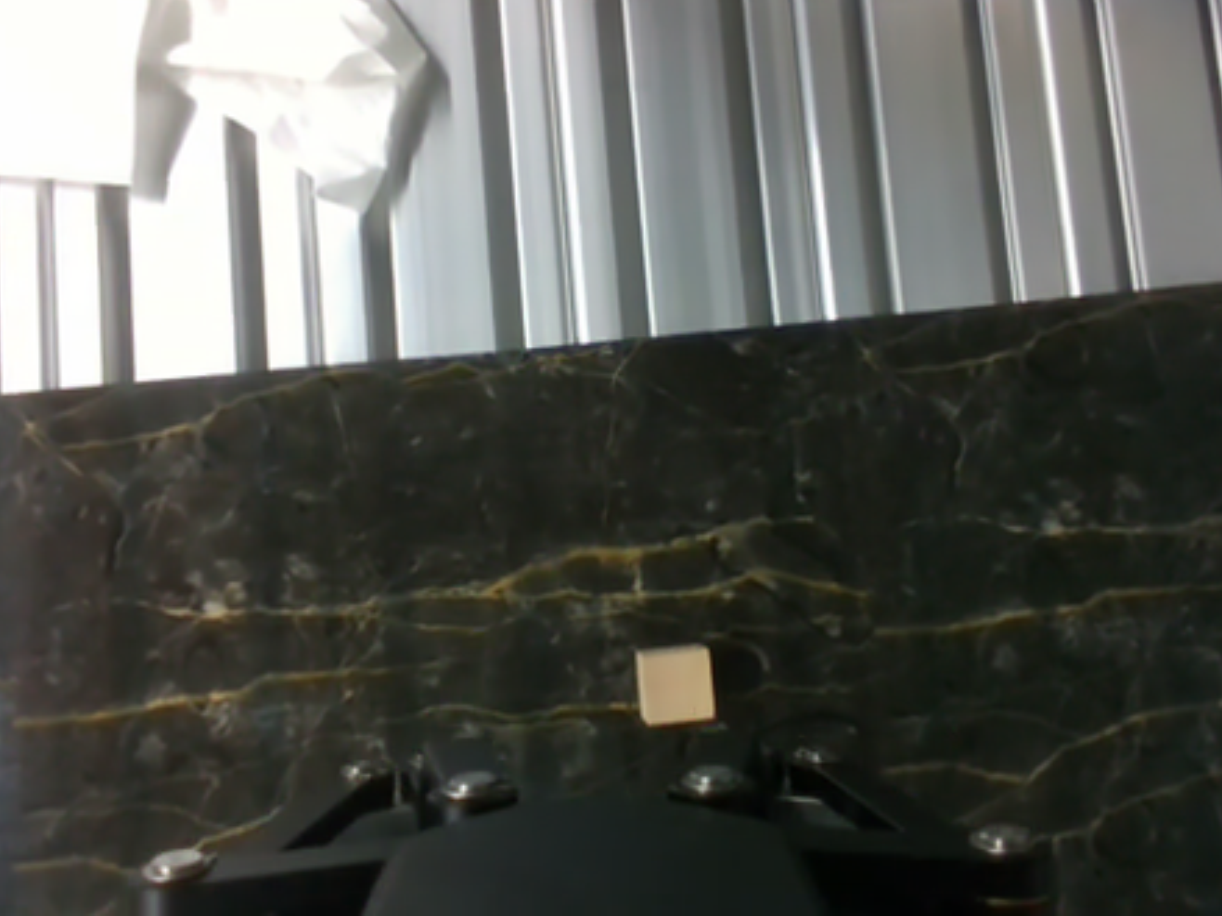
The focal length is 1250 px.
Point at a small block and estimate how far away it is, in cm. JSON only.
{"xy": [677, 703], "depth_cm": 36.7}
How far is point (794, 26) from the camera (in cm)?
41.0
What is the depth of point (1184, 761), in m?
0.39
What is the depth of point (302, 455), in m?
0.38
